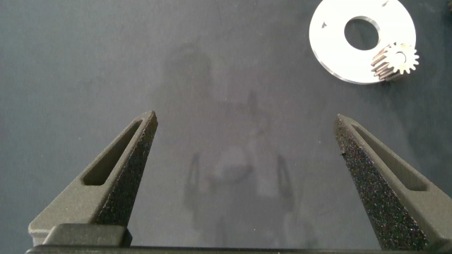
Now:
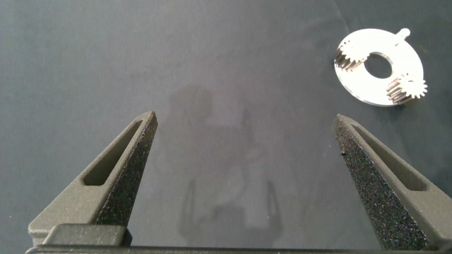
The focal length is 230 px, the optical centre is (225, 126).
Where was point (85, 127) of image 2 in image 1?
[30, 148]
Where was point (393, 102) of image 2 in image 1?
[379, 79]
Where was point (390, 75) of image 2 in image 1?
[375, 44]
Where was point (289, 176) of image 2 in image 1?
[264, 177]
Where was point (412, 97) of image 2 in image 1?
[401, 72]
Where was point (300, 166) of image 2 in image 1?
[276, 164]
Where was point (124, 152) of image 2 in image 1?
on the gripper
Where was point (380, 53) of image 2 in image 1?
[364, 17]
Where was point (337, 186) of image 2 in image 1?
[318, 183]
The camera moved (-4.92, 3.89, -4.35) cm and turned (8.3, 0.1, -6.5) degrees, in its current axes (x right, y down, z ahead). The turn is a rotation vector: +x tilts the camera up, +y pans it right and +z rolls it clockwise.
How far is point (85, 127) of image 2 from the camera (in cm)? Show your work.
In image 1: (30, 148)
Lens distortion: small
Corrected for the turn = (30, 148) rotated by (-8.3, -0.1, 6.5) degrees = (23, 159)
Shift in x = 23 - 85 = -62 px
Pixels from centre = 23 - 225 = -202 px
Depth = (focal length * move right - pixels from centre * move ahead) / shift = (230 * (-4.92) - (-202) * (-4.35)) / (-62) = (-1131.6 - 878.7) / (-62) = -2010.3 / (-62) = 32.4 cm
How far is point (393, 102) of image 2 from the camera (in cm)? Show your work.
In image 1: (379, 79)
Lens distortion: small
Corrected for the turn = (379, 79) rotated by (-8.3, -0.1, 6.5) degrees = (379, 130)
Shift in y = 130 - 102 = 28 px
Pixels from centre = 130 - 126 = 4 px
Depth = (focal length * move down - pixels from centre * move ahead) / shift = (230 * 3.89 - 4 * (-4.35)) / 28 = (894.7 - (-17.4)) / 28 = 912.1 / 28 = 32.6 cm
